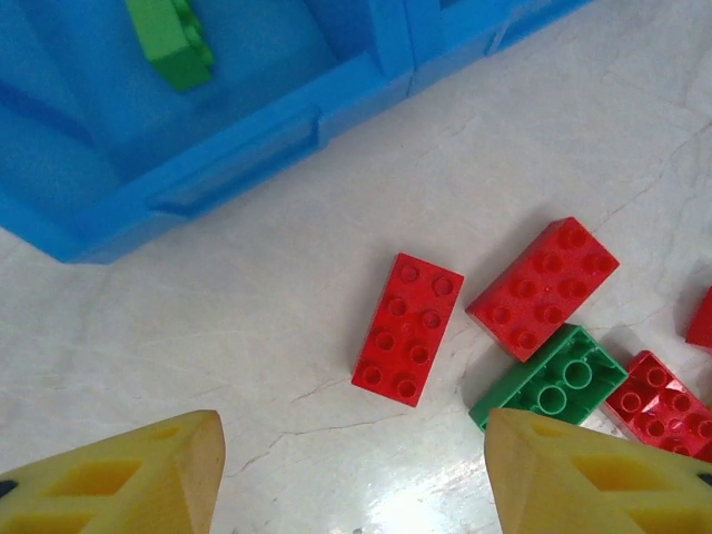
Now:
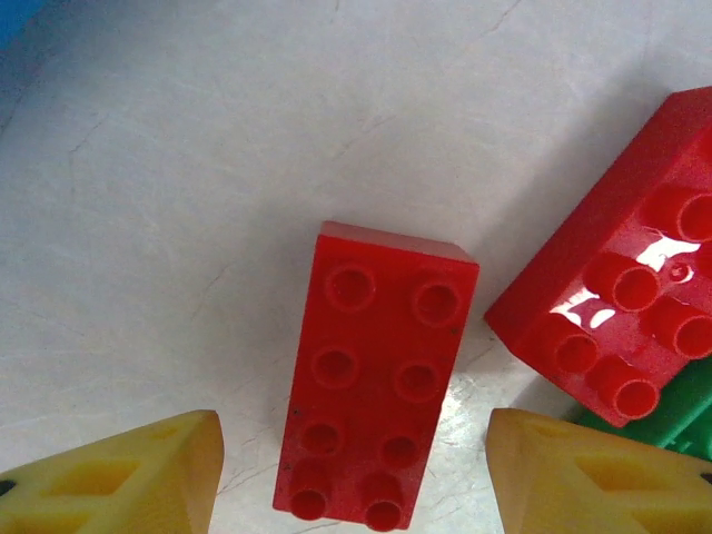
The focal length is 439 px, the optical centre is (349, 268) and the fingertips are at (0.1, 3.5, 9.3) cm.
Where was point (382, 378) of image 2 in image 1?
[417, 317]
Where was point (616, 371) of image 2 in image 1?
[519, 328]
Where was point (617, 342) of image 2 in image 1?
[521, 316]
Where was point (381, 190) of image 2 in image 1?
[425, 242]
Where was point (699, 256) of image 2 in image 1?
[556, 283]
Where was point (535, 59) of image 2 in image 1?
[495, 199]
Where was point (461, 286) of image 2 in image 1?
[455, 283]
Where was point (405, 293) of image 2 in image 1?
[432, 280]
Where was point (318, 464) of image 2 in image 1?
[379, 360]
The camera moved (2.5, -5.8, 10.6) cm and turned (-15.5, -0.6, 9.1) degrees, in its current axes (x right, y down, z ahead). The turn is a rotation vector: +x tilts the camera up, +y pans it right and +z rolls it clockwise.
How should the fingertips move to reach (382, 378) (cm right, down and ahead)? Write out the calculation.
Same point in image 1: (417, 317)
Lens distortion: small
Without the rotation = (417, 317) rotated by (15.5, 0.6, -9.1) degrees = (420, 186)
Disparity in y = 186 − 378 = -192 px
Pixels from centre = 186 − 268 = -82 px
Depth = (focal length × move down − pixels from centre × move ahead) / disparity = (439 × (-5.8) − (-82) × 10.6) / (-192) = (-2546.2 − (-869.2)) / (-192) = -1677 / (-192) = 8.7 cm
Right of the camera = (x − centre x) × depth / focal length = (382 − 349) × 8.7 / 439 = 0.7 cm
Down from the camera = (y − centre y) × depth / focal length = (378 − 268) × 8.7 / 439 = 2.2 cm
Offset = (right, down, depth) − fingertips = (0.7, 2.2, 8.7) − (0.1, 3.5, 9.3) = (0.6, -1.3, -0.6) cm
Is that point where the fingertips would close? maybe
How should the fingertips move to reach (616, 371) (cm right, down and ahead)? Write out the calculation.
Same point in image 1: (519, 328)
Lens distortion: small
Without the rotation = (519, 328) rotated by (15.5, 0.6, -9.1) degrees = (524, 180)
Disparity in y = 180 − 371 = -191 px
Pixels from centre = 180 − 268 = -88 px
Depth = (focal length × move down − pixels from centre × move ahead) / disparity = (439 × (-5.8) − (-88) × 10.6) / (-191) = (-2546.2 − (-932.8)) / (-191) = -1613.4 / (-191) = 8.4 cm
Right of the camera = (x − centre x) × depth / focal length = (616 − 349) × 8.4 / 439 = 5.1 cm
Down from the camera = (y − centre y) × depth / focal length = (371 − 268) × 8.4 / 439 = 2.0 cm
Offset = (right, down, depth) − fingertips = (5.1, 2.0, 8.4) − (0.1, 3.5, 9.3) = (5.0, -1.5, -0.9) cm
Is that point where the fingertips would close? no
